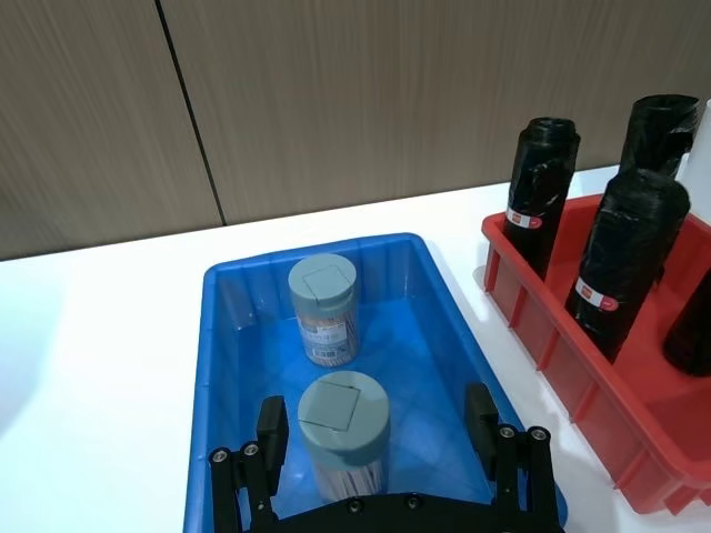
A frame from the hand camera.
Find out if pixel column 236, row 301 is farther than 0.75 m from the camera Answer: Nope
camera to pixel column 213, row 80 distance pls Answer: Close to 0.411 m.
In the actual world, pixel column 213, row 80 is how far from pixel column 297, row 461? Answer: My estimate is 0.340 m.
i need the depth for pixel column 32, row 19 Answer: Roughly 0.352 m from the viewpoint.
How far off is pixel column 348, row 398 from whoever took this picture? Answer: About 0.225 m from the camera.
What's the z-distance of pixel column 534, row 359 from the camera? Answer: 0.344 m from the camera.
Which one's further back, pixel column 48, row 279 or pixel column 297, row 461? Answer: Pixel column 48, row 279.
Not the pixel distance, the real one: how far is pixel column 32, row 19 from pixel column 348, row 398? Answer: Roughly 0.391 m.
